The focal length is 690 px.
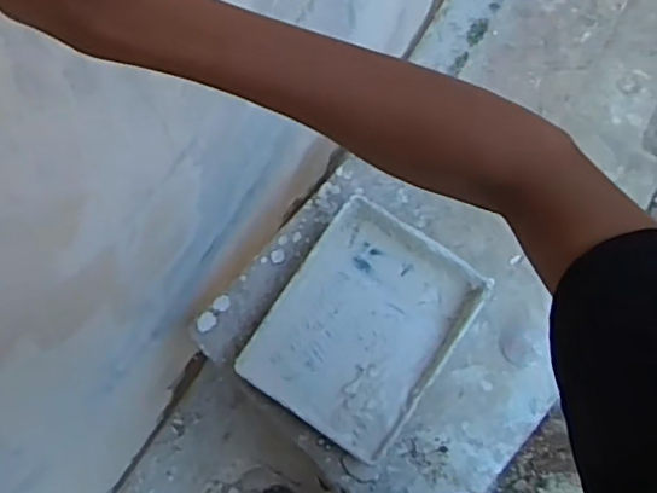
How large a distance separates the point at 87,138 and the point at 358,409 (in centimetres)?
66.6

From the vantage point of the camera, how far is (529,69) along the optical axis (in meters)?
1.938

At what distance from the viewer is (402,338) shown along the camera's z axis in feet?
3.884

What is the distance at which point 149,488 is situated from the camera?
162.7cm

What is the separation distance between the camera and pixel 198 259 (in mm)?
1181

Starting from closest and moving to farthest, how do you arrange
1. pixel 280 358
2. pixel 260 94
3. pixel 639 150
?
pixel 260 94, pixel 280 358, pixel 639 150

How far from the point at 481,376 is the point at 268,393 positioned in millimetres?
369

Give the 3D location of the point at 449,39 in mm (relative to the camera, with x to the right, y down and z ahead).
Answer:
(344, -587, 1959)

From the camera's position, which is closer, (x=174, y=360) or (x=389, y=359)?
(x=389, y=359)

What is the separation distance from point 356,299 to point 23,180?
67.2cm

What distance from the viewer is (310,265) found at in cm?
117.7

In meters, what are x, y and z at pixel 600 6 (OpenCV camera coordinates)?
(0.794, -0.699, 2.016)

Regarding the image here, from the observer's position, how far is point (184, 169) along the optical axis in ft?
3.043

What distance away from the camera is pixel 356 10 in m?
1.239

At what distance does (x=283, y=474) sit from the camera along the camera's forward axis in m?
1.655

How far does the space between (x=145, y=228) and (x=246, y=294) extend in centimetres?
32.7

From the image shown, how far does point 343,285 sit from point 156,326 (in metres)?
0.323

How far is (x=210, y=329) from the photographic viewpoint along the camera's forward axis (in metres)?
1.179

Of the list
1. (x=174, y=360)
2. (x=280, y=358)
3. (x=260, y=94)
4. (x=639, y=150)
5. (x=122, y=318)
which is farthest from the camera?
(x=639, y=150)

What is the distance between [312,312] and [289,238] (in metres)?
0.143

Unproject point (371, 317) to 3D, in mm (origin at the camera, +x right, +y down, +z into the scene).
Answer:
(74, 122, 1191)

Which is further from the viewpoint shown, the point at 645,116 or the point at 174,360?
the point at 645,116
